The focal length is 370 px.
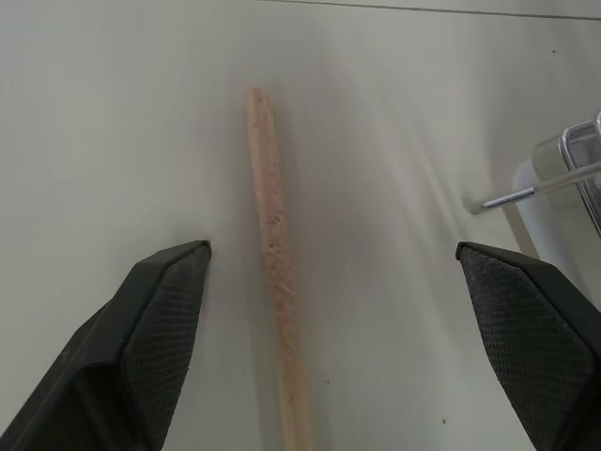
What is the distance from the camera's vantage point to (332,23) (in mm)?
136

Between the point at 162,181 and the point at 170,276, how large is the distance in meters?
0.04

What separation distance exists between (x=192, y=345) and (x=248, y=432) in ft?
0.09

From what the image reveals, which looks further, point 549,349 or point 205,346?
point 205,346

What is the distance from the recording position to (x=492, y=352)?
85 millimetres

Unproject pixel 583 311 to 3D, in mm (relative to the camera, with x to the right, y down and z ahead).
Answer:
(48, 14, 62)

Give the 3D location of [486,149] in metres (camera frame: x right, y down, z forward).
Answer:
(0.069, -0.028, 0.136)

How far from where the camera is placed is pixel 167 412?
2.81 inches

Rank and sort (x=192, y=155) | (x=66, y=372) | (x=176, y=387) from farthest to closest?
(x=192, y=155), (x=176, y=387), (x=66, y=372)

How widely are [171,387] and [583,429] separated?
73 mm

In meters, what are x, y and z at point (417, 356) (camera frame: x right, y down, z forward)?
(0.034, 0.038, 0.107)

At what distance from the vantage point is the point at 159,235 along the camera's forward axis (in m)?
0.10

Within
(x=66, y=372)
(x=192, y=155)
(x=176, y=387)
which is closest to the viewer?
(x=66, y=372)

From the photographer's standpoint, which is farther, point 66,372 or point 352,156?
point 352,156

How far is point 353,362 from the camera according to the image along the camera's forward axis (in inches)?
3.99

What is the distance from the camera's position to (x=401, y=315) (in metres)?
0.11

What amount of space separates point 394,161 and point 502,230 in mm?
45

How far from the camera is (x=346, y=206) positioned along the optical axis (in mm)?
117

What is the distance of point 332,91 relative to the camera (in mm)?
127

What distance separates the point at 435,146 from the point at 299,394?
3.72 inches

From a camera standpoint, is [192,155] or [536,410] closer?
[536,410]

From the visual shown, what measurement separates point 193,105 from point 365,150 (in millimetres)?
57

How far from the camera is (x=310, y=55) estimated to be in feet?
0.42
